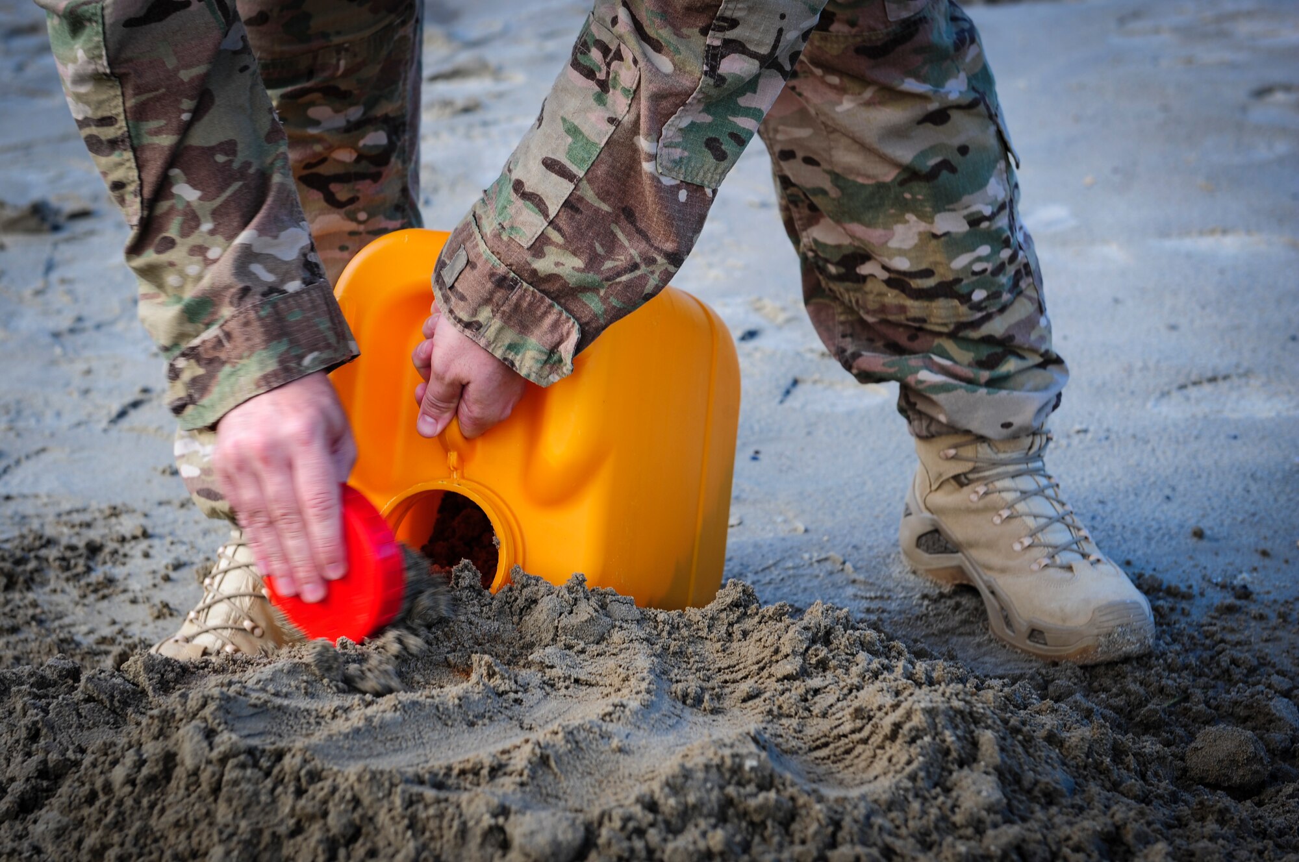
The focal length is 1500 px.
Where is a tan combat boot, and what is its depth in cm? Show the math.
Location: (1018, 550)
Edges: (917, 449), (1127, 657)
Size in the image = √((1127 − 917)² + (657 − 449)²) = 296 px
Real size ≈ 25.9 cm
Distance = focal length × real size ÷ size in the image = 1500 × 25.9 ÷ 296 = 131.2 cm
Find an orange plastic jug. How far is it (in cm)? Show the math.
Location: (558, 444)
Edges: (352, 362), (726, 506)
Size in the image = √((726 − 352)² + (506 − 362)²) = 401 px
Real size ≈ 31.5 cm
Distance = focal length × real size ÷ size in the image = 1500 × 31.5 ÷ 401 = 117.8 cm
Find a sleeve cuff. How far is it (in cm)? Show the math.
Location: (257, 353)
Edges: (167, 398), (340, 311)
Size in the image = √((340 − 167)² + (398 − 311)²) = 194 px
Real size ≈ 13.2 cm
Distance = focal length × real size ÷ size in the image = 1500 × 13.2 ÷ 194 = 102.1 cm
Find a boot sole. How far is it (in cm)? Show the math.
Location: (1001, 616)
Edges: (897, 536), (1134, 655)
Size in the image = √((1134 − 897)² + (655 − 536)²) = 265 px
Real size ≈ 22.7 cm
Distance = focal length × real size ÷ size in the image = 1500 × 22.7 ÷ 265 = 128.5 cm
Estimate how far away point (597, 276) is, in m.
1.075
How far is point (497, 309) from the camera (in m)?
1.085
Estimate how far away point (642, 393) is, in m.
1.172
